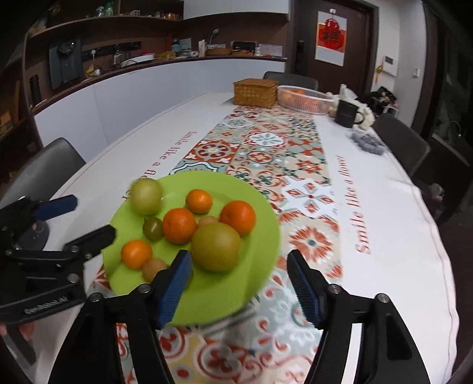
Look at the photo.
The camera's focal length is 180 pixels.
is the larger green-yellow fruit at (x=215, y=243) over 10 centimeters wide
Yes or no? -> no
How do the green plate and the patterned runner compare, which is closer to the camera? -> the green plate
